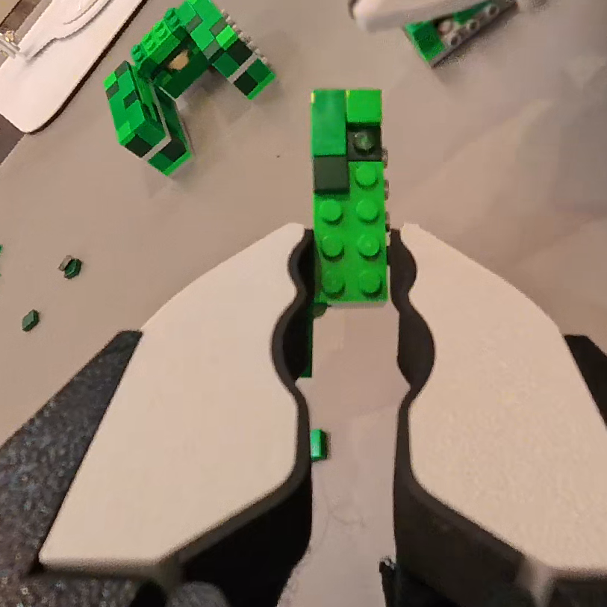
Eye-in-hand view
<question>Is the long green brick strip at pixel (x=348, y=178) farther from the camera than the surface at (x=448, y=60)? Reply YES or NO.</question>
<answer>NO</answer>
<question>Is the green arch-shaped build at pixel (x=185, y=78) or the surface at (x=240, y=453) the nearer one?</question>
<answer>surface at (x=240, y=453)</answer>
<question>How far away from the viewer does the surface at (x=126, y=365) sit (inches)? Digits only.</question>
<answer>3.6</answer>
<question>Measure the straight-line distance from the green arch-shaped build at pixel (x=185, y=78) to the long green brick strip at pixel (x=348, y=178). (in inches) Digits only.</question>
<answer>7.9</answer>
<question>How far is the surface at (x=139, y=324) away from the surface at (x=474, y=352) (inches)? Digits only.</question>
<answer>7.4</answer>
